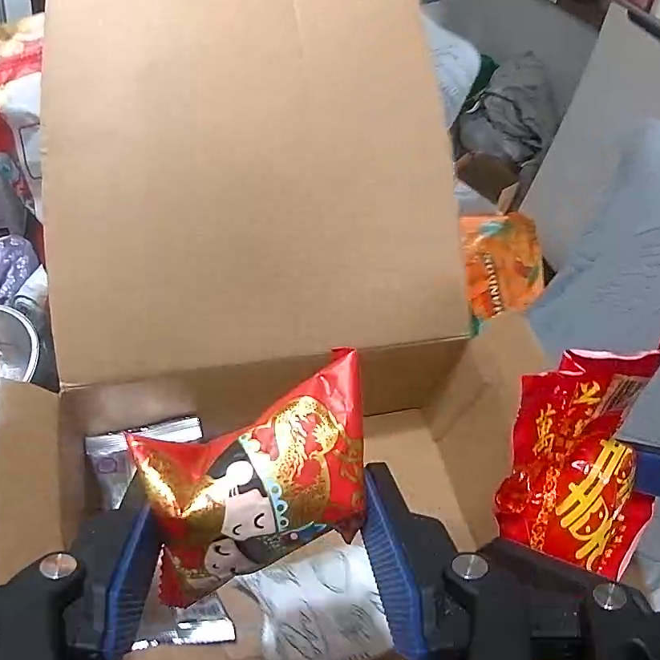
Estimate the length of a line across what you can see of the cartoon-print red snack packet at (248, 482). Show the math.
Physical size ≈ 4.7 cm
Opposite edges: (156, 520), (362, 437)
Apparent size = sqrt((362 - 156)^2 + (520 - 437)^2) = 222 px
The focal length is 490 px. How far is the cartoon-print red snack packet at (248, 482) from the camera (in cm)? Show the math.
Distance = focal length * physical size / apparent size = 490 * 4.7 / 222 = 10.4 cm
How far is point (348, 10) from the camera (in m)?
0.241
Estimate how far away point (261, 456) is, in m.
0.100
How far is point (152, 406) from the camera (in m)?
0.262
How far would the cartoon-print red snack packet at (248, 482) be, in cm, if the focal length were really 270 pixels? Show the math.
Distance = focal length * physical size / apparent size = 270 * 4.7 / 222 = 5.7 cm
